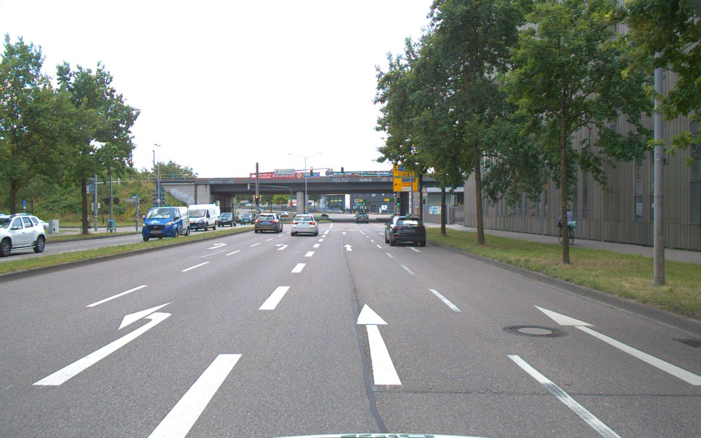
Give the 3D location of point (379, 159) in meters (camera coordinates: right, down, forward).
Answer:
(1.80, -4.04, 44.65)

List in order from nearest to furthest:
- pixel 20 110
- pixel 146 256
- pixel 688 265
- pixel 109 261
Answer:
pixel 688 265 → pixel 109 261 → pixel 146 256 → pixel 20 110

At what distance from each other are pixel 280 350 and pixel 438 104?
1908cm

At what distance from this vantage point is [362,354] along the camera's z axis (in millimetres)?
6534

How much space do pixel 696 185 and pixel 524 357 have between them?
1890 centimetres

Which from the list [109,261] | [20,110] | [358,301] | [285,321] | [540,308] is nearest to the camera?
[285,321]

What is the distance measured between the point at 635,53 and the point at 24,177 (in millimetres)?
34751

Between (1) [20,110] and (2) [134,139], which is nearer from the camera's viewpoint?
(1) [20,110]

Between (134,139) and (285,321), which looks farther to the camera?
(134,139)

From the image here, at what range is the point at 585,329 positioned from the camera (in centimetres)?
810

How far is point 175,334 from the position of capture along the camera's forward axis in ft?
24.3

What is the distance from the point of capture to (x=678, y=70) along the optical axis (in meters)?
8.94

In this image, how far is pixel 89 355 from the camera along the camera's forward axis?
6362mm

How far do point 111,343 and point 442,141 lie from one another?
18.7m

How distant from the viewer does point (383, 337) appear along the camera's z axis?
7389mm

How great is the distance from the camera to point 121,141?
46435mm

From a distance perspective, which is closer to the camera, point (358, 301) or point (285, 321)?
point (285, 321)

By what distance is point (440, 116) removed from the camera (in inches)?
955

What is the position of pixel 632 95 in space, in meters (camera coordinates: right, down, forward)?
(7.17, -2.96, 15.27)

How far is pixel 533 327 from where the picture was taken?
819 centimetres

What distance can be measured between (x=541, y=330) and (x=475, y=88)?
1881 centimetres

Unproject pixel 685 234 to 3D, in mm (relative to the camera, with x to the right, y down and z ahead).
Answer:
(12571, 675, 22504)

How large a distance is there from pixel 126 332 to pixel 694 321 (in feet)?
25.3
